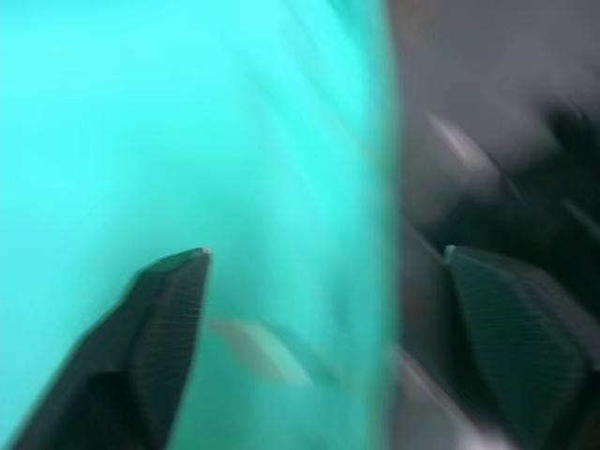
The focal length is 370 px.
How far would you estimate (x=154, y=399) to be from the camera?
67mm

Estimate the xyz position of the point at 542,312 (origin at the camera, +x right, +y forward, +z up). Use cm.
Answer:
(4.5, 6.8, -1.6)

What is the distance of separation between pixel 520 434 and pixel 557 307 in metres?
0.026

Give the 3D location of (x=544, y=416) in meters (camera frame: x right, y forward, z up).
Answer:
(0.044, 0.066, -0.035)

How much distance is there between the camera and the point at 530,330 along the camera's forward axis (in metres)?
0.070

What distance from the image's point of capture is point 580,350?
2.39 inches

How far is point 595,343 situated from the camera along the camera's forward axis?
6.1 centimetres

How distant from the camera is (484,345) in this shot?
0.086 metres

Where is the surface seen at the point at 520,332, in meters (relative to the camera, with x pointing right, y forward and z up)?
(0.044, 0.073, -0.021)

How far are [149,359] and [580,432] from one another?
7.6 centimetres

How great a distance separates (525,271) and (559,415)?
0.027 meters

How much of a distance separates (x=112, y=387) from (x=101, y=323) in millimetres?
12

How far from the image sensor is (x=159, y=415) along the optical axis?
0.226 ft

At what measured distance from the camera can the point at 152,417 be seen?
0.217ft

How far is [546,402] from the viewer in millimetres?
66

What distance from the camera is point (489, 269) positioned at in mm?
83

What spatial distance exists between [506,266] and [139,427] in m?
0.080
